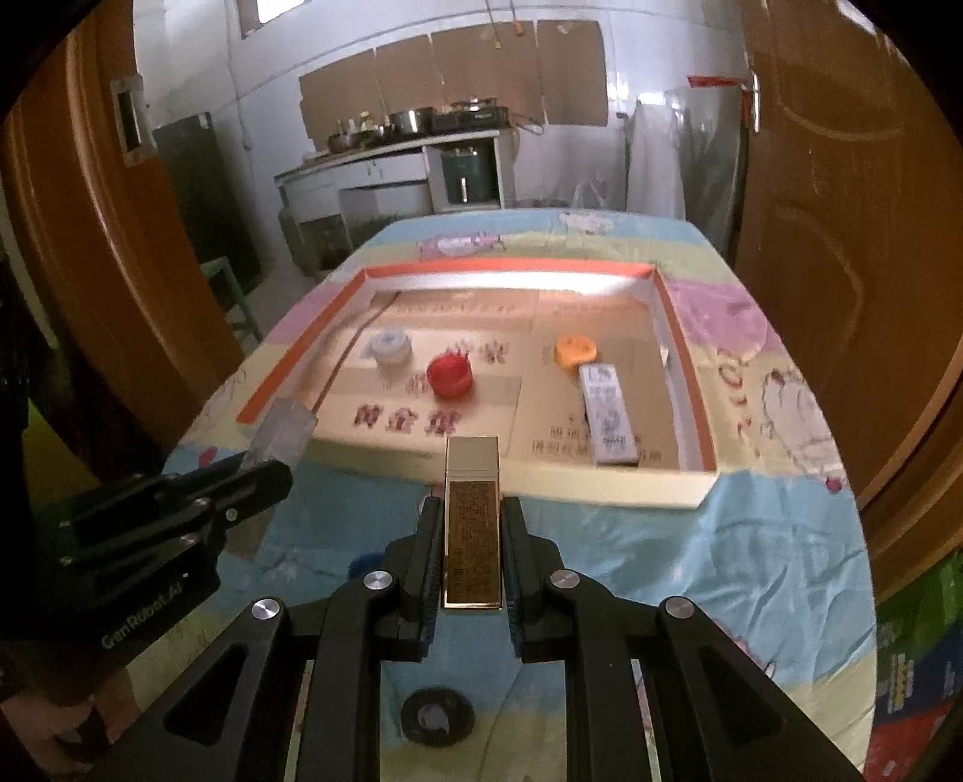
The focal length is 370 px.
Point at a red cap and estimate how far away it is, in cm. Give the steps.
Pixel: (449, 370)
Opposite edges: (441, 354), (459, 396)
Size in the image = sqrt((459 - 441)^2 + (396 - 354)^2) = 46 px
Real size: about 3.2 cm
Distance = focal length * real size / size in the image = 370 * 3.2 / 46 = 25.7 cm
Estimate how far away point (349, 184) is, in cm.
150.0
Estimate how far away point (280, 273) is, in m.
2.395
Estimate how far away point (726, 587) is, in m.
0.137
